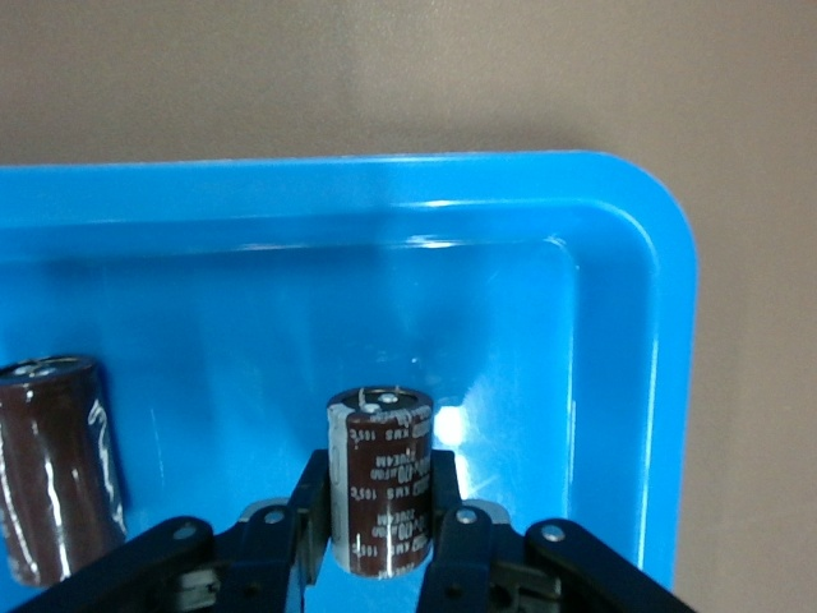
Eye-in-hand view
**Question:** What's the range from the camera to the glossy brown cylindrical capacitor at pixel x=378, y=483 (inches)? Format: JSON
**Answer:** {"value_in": 5.0}

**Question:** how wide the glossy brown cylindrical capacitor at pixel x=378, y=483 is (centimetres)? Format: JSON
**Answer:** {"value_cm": 2.7}

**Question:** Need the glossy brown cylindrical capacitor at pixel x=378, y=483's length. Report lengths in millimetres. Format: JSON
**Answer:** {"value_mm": 52}

